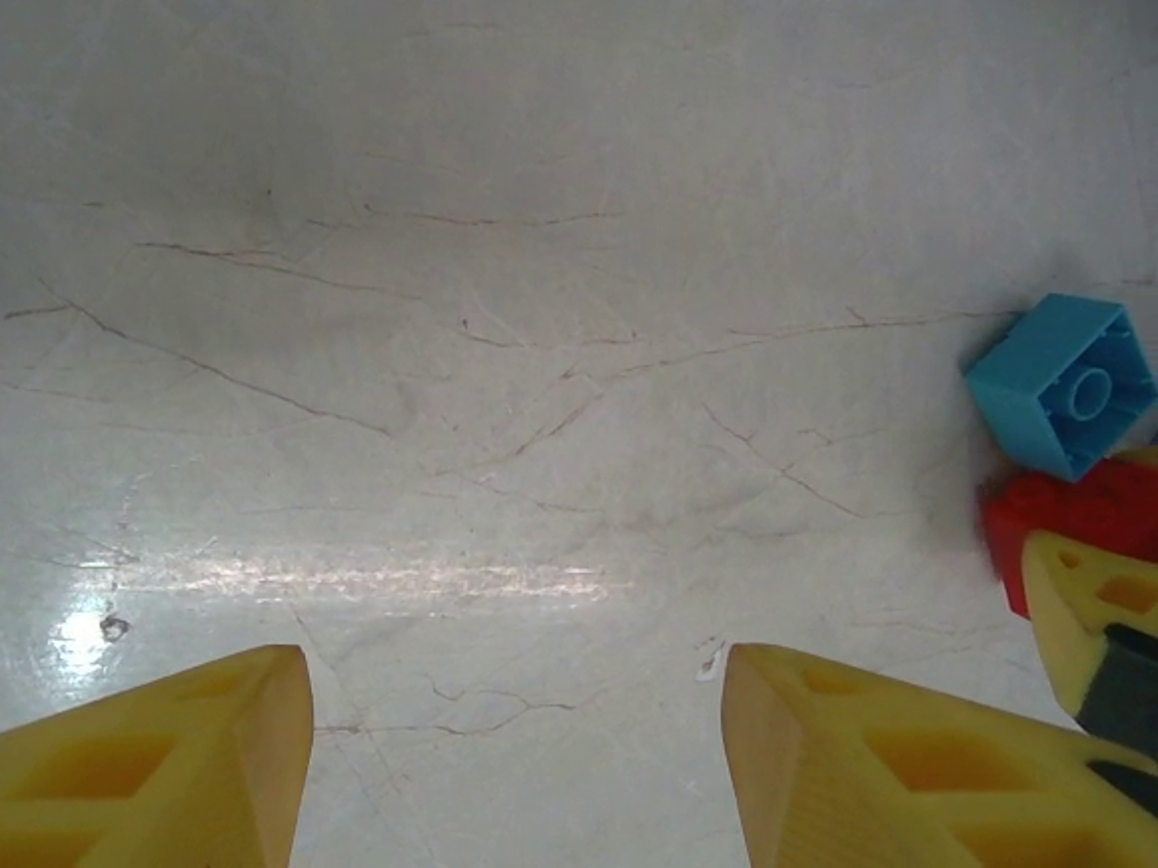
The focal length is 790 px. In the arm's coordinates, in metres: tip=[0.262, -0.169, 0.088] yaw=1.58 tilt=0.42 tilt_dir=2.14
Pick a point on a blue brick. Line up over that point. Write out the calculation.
Blue brick: at (1065, 386)
Where the gripper would land: (388, 491)
Offset right in the picture ≈ 0.156 m
Offset up in the picture ≈ 0.014 m
Picture right, in the arm's axes = (cos(yaw), sin(yaw)) = (cos(1.58), sin(1.58)) = (-0.009, 1.000)
Picture up, in the arm's axes = (-sin(yaw), cos(yaw)) = (-1.000, -0.009)
Move = offset right × picture right + offset up × picture up = 0.156 × (-0.009, 1.000) + 0.014 × (-1.000, -0.009) = (-0.015, 0.156) m
Target = tip + move = (0.262, -0.169) + (-0.015, 0.156) = (0.247, -0.013) m
Length of the move = √((-0.015)² + 0.156²) = 0.157 m
Lined up before moving (within 0.02 m)? 0.157 ≥ 0.02, so no
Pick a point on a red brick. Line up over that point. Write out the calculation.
Red brick: at (1077, 519)
Where the gripper would land: (388, 491)
Offset right in the picture ≈ 0.166 m
Offset up in the picture ≈ -0.022 m
Picture right, in the arm's axes = (cos(yaw), sin(yaw)) = (cos(1.58), sin(1.58)) = (-0.009, 1.000)
Picture up, in the arm's axes = (-sin(yaw), cos(yaw)) = (-1.000, -0.009)
Move = offset right × picture right + offset up × picture up = 0.166 × (-0.009, 1.000) + (-0.022) × (-1.000, -0.009) = (0.021, 0.166) m
Target = tip + move = (0.262, -0.169) + (0.021, 0.166) = (0.283, -0.003) m
Length of the move = √(0.021² + 0.166²) = 0.167 m
Lined up before moving (within 0.02 m)? 0.167 ≥ 0.02, so no
